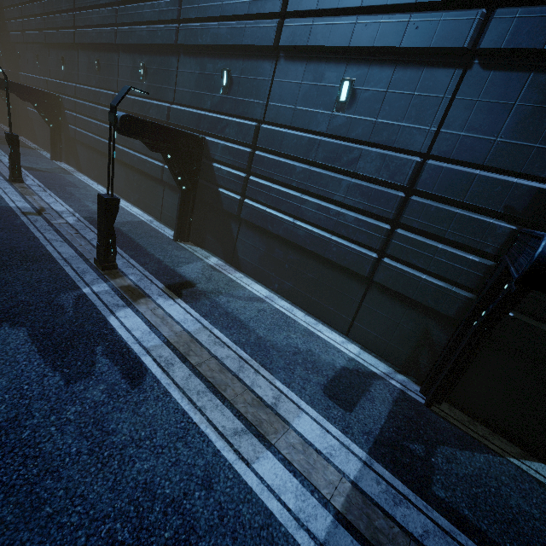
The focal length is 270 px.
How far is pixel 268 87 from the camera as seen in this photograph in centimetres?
998

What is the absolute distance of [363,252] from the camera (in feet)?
27.9

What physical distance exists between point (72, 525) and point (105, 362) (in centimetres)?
295

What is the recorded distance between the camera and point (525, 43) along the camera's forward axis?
227 inches

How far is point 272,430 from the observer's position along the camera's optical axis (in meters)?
5.48

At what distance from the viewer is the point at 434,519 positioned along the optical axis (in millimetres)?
4770

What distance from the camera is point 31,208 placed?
12.5 metres

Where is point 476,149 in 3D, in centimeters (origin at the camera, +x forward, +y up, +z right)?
(666, 301, 496)

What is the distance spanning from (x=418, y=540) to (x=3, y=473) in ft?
20.8

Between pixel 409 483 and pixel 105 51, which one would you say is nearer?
pixel 409 483

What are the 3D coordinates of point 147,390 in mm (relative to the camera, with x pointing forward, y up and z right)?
(5578, -2397, -2571)

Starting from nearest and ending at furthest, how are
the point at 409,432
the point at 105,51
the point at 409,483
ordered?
the point at 409,483, the point at 409,432, the point at 105,51

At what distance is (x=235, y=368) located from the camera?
6.80 m

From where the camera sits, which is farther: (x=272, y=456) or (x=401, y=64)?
(x=401, y=64)

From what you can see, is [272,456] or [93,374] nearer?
[272,456]

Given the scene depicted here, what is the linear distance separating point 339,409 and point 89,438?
16.5 feet

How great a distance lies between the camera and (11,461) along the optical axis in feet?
12.9

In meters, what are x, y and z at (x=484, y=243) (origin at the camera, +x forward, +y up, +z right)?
(6.67, 0.72, 5.16)

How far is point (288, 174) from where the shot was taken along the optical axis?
9734 millimetres

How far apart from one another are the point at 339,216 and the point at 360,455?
253 inches

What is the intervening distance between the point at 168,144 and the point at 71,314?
7.41 metres

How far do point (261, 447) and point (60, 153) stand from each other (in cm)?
2785

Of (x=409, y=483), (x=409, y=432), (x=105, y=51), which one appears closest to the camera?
(x=409, y=483)
